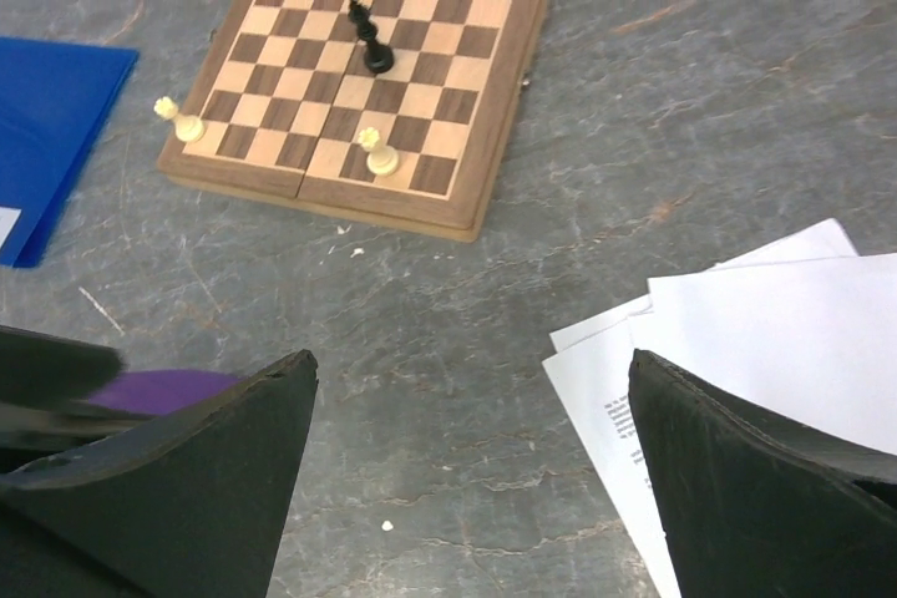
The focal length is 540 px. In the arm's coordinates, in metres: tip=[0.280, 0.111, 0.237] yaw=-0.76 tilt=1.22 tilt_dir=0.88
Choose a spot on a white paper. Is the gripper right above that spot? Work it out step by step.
White paper: pixel (856, 343)
Spot straight below the gripper: (537, 434)
Error right in the image ≈ 0.206 m
Error up in the image ≈ 0.053 m
Image right, in the arm's axes = (cos(yaw), sin(yaw)) = (cos(-0.76), sin(-0.76)) = (0.725, -0.689)
Image up, in the arm's axes = (-sin(yaw), cos(yaw)) = (0.689, 0.725)
Move = error right × image right + error up × image up = 0.206 × (0.725, -0.689) + 0.053 × (0.689, 0.725) = (0.186, -0.104) m
Target = tip + move = (0.280, 0.111) + (0.186, -0.104) = (0.466, 0.007) m
Distance to move = √(0.186² + (-0.104)²) = 0.213 m
Lined up (within 0.02 m)? 0.213 ≥ 0.02, so no
